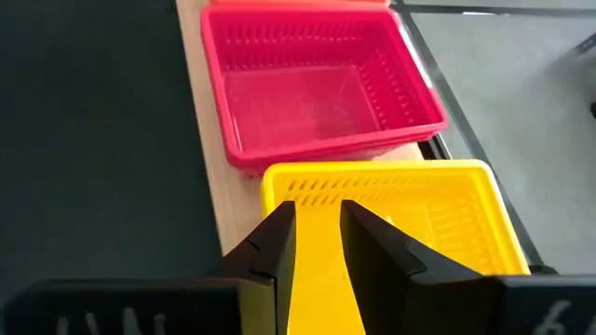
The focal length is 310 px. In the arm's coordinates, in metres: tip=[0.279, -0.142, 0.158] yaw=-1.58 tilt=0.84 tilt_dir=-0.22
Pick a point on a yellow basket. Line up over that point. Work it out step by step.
Yellow basket: pixel (438, 214)
Going straight down, the gripper lands at: (265, 272)
Error right in the picture: about 0.117 m
Error up in the picture: about 0.037 m
Picture right, in the arm's axes = (cos(yaw), sin(yaw)) = (cos(-1.58), sin(-1.58)) = (-0.009, -1.000)
Picture up, in the arm's axes = (-sin(yaw), cos(yaw)) = (1.000, -0.009)
Move = error right * picture right + error up * picture up = 0.117 * (-0.009, -1.000) + 0.037 * (1.000, -0.009) = (0.036, -0.117) m
New position = tip + move = (0.279, -0.142) + (0.036, -0.117) = (0.315, -0.259) m
Length of the move = sqrt(0.036^2 + (-0.117)^2) = 0.122 m
Lined up to begin with (within 0.02 m)? 0.122 >= 0.02, so no
